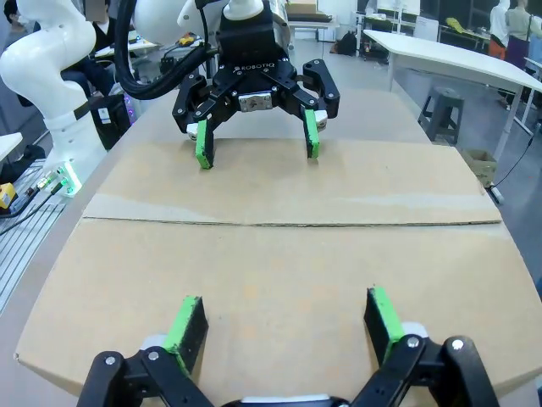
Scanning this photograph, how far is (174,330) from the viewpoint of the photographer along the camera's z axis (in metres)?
0.109

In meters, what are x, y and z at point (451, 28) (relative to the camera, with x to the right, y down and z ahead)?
(3.242, -3.232, 4.181)

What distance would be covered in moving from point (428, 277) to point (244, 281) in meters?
0.102

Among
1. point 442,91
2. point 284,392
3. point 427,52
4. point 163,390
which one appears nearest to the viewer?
point 163,390

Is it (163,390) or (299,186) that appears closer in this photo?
(163,390)

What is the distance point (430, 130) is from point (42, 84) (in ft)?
7.549

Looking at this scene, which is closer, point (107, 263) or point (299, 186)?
point (107, 263)

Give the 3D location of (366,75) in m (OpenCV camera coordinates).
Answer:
(1.066, -1.498, 3.131)

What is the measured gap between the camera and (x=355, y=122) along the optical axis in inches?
21.83

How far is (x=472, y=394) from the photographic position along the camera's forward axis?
2.55 inches

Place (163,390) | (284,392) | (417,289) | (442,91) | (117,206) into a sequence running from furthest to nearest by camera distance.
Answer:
(442,91), (117,206), (417,289), (284,392), (163,390)

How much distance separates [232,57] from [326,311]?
24.4 centimetres

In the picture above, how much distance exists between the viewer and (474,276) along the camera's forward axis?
151 mm

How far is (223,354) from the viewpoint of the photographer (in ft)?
0.420

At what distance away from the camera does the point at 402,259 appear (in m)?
0.164

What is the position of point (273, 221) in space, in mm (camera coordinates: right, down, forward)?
(1, 9, 203)

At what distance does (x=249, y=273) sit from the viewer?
0.532 ft

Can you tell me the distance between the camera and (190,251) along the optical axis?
0.174 m

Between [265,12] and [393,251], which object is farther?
[265,12]

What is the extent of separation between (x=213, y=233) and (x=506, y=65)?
6.717 ft

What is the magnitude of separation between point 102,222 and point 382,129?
0.499 m

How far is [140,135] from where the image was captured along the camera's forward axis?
0.543m

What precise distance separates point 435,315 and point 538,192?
2.477 m
